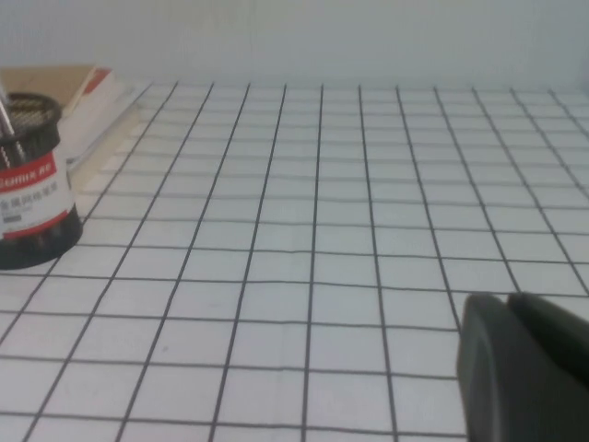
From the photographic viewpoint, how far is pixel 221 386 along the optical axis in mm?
319

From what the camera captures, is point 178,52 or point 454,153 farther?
point 178,52

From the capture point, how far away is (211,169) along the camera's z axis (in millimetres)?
543

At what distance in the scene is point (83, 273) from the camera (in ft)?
1.338

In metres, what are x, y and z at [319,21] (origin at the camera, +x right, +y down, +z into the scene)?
(0.030, -0.246, 0.692)

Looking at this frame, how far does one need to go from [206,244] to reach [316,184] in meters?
0.132

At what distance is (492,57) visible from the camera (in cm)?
70.9

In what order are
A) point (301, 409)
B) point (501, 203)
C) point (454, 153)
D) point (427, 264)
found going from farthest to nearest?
1. point (454, 153)
2. point (501, 203)
3. point (427, 264)
4. point (301, 409)

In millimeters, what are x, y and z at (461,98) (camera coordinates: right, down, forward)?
(206, -152, 697)

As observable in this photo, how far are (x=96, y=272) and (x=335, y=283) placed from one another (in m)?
0.176

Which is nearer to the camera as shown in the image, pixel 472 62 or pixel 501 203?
pixel 501 203

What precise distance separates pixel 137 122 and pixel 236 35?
0.575ft

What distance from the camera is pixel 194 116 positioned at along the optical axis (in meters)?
0.653

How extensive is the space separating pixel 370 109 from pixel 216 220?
0.290m

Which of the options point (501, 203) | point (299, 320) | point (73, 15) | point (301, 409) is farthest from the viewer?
point (73, 15)

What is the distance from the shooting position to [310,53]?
28.10 inches

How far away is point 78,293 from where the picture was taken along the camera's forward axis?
38.9 cm

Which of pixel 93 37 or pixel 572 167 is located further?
pixel 93 37

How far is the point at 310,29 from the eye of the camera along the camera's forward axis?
698 mm

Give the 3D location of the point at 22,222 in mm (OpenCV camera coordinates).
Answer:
(-193, 1, 396)

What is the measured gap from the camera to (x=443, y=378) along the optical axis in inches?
12.74

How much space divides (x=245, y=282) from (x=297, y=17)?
1.367 feet

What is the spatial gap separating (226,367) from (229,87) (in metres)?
0.486
